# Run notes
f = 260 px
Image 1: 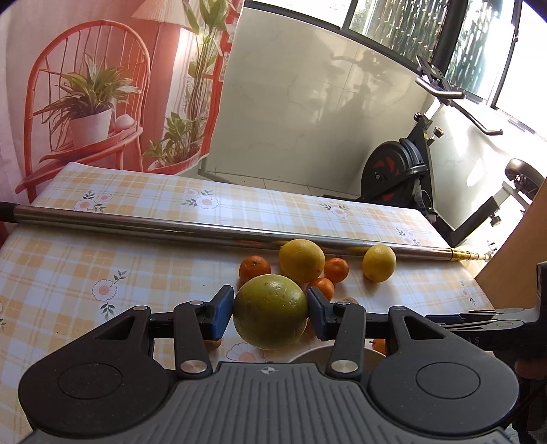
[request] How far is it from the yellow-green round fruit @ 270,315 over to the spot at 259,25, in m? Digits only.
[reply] 1.362
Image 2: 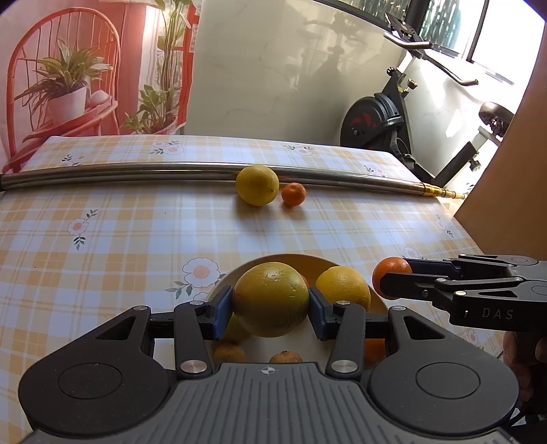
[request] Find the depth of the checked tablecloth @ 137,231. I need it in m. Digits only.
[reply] 0.280
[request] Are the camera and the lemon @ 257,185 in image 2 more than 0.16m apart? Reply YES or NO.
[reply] YES
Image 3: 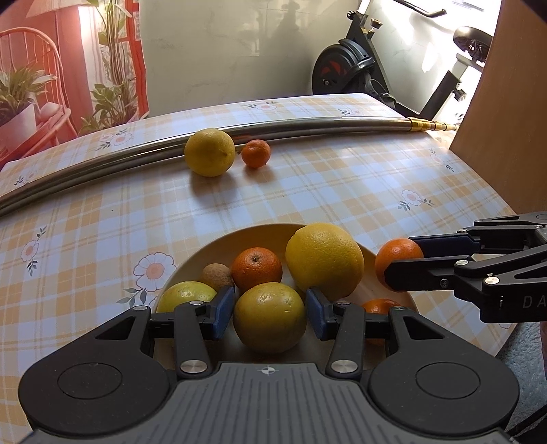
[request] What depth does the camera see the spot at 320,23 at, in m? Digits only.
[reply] 1.143
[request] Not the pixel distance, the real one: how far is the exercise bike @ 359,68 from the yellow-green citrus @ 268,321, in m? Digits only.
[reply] 1.201
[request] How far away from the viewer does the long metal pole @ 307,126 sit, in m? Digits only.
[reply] 0.354
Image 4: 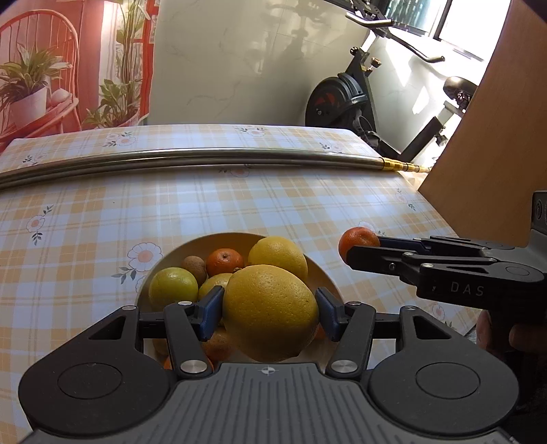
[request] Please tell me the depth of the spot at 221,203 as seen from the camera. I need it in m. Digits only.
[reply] 0.341
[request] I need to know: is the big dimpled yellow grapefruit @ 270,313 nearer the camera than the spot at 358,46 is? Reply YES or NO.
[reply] YES
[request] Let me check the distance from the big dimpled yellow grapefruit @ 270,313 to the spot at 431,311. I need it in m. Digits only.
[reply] 0.291
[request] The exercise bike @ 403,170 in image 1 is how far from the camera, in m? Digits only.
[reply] 1.137
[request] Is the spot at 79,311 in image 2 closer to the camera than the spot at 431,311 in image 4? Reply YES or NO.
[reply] YES
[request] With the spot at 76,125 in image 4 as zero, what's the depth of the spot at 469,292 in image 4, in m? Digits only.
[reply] -0.534
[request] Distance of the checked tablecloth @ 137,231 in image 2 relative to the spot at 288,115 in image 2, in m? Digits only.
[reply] 1.404
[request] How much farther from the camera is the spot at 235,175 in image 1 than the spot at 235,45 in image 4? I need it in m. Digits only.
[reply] 0.363
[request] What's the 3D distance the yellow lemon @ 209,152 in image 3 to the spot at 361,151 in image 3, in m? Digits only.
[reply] 0.233
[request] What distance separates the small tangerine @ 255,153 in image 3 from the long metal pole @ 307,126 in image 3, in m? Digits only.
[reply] 0.115
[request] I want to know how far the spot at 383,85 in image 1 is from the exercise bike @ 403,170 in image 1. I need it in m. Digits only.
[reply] 0.611
